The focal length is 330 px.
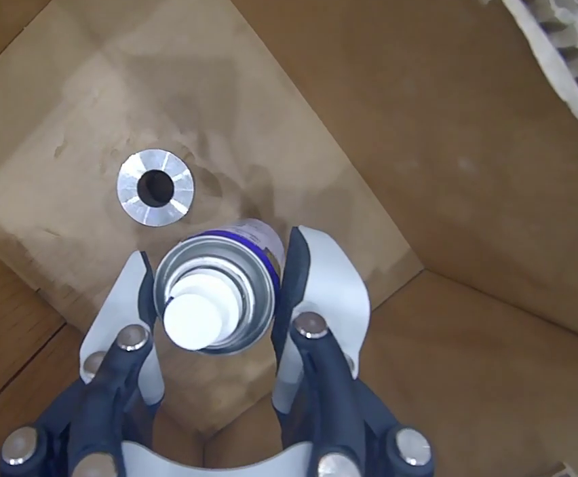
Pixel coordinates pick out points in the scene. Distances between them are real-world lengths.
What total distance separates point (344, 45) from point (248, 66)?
0.270 ft

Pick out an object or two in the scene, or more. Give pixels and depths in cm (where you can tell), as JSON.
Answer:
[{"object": "box", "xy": [11, 17], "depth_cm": 14.7}, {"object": "spray can", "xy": [214, 305], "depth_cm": 9.3}, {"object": "metal ring", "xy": [155, 187]}]

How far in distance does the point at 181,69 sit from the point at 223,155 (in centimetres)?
5.8

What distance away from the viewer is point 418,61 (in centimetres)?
11.4

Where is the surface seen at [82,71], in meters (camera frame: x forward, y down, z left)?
(0.178, -0.101, 0.124)

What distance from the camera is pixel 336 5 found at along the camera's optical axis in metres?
0.124

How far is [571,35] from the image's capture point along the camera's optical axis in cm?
7.5

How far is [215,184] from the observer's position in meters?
0.212

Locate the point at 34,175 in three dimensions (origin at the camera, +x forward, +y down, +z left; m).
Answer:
(0.183, -0.039, 0.160)

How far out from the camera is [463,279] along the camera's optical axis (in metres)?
0.217

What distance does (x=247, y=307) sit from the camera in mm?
103

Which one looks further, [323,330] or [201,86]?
[201,86]

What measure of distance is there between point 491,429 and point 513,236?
0.267 feet

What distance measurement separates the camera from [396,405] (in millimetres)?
185

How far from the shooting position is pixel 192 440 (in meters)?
0.239

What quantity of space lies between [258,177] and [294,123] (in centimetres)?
4.2

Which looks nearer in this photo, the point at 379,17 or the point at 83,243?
the point at 379,17

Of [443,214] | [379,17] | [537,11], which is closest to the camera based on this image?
[537,11]
